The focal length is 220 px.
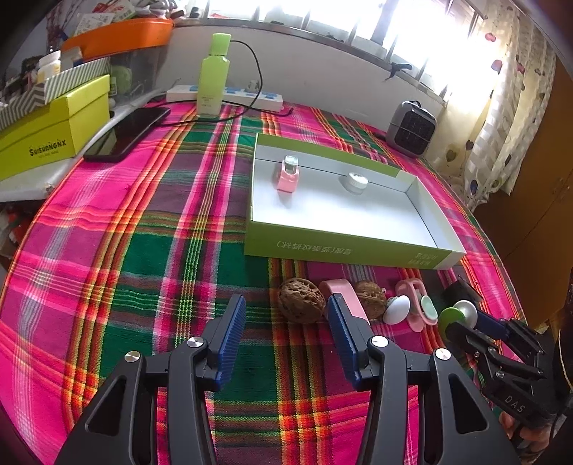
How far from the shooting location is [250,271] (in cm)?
15.7

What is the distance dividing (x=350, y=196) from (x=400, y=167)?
0.758 ft

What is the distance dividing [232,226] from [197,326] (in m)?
0.086

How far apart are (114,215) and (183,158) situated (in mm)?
110

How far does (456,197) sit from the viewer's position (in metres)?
0.417

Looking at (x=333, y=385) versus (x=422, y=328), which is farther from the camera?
(x=422, y=328)

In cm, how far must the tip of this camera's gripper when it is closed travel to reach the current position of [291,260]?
4.7

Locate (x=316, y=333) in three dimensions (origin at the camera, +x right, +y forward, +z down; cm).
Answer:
(2.0, 13.8, 6.0)

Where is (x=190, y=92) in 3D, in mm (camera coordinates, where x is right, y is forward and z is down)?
(-198, 348, -313)

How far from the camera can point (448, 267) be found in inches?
8.33

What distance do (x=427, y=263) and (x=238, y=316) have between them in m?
0.195

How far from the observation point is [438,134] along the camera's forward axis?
2.008ft

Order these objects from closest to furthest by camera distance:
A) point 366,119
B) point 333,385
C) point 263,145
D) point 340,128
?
1. point 333,385
2. point 263,145
3. point 340,128
4. point 366,119

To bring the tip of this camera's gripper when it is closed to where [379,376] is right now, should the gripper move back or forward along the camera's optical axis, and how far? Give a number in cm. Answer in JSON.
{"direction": "back", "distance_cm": 6.9}

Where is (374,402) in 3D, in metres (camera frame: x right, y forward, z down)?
(0.026, 0.050, 0.048)

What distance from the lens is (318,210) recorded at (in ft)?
0.716

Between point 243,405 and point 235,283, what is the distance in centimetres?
8.1

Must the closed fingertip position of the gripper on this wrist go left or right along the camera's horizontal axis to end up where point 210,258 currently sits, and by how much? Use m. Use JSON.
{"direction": "left", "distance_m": 0.055}

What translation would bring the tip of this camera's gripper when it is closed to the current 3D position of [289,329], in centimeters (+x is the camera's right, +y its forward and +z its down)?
(0.3, 0.6, 2.1)

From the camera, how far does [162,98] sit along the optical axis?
36.2 centimetres

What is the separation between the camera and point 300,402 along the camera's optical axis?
0.349 ft

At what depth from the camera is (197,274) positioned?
0.144 metres

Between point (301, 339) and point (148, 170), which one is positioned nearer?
point (301, 339)

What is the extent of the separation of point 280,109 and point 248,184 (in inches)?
12.35

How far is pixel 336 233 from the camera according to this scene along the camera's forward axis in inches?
5.87

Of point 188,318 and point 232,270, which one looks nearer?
point 188,318

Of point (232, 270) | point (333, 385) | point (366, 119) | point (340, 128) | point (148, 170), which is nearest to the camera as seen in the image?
point (333, 385)
